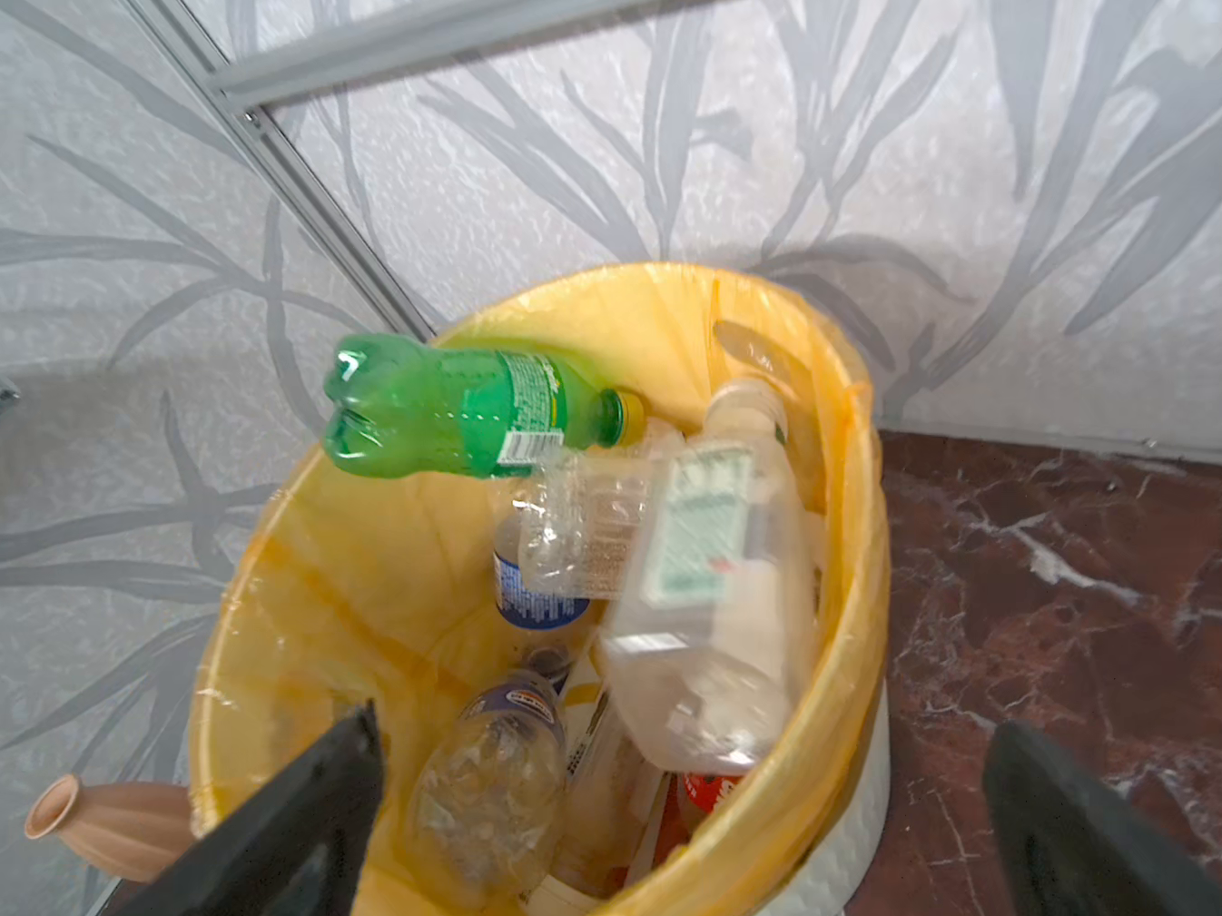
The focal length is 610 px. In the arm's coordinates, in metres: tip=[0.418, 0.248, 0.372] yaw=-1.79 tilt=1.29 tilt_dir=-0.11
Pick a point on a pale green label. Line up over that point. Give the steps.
Pale green label: pixel (711, 593)
Where the gripper would land: below the image
Error right in the image ~ -0.014 m
Error up in the image ~ 0.069 m
Image right, in the arm's axes = (cos(yaw), sin(yaw)) = (cos(-1.79), sin(-1.79)) = (-0.217, -0.976)
Image up, in the arm's axes = (-sin(yaw), cos(yaw)) = (0.976, -0.217)
Move = error right * image right + error up * image up = -0.014 * (-0.217, -0.976) + 0.069 * (0.976, -0.217) = (0.070, -0.001) m
Target = tip + move = (0.418, 0.248) + (0.070, -0.001) = (0.488, 0.247) m
Distance to move = sqrt(0.070**2 + (-0.001)**2) = 0.070 m
Already lined up (within 0.02 m)? 0.070 >= 0.02, so no
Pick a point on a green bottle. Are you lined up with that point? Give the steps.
Green bottle: pixel (448, 413)
Where the gripper would land: below the image
Error right in the image ~ -0.126 m
Error up in the image ~ 0.162 m
Image right, in the arm's axes = (cos(yaw), sin(yaw)) = (cos(-1.79), sin(-1.79)) = (-0.217, -0.976)
Image up, in the arm's axes = (-sin(yaw), cos(yaw)) = (0.976, -0.217)
Move = error right * image right + error up * image up = -0.126 * (-0.217, -0.976) + 0.162 * (0.976, -0.217) = (0.185, 0.088) m
Target = tip + move = (0.418, 0.248) + (0.185, 0.088) = (0.603, 0.336) m
Distance to move = sqrt(0.185**2 + 0.088**2) = 0.205 m
Lined up (within 0.02 m)? 0.205 >= 0.02, so no
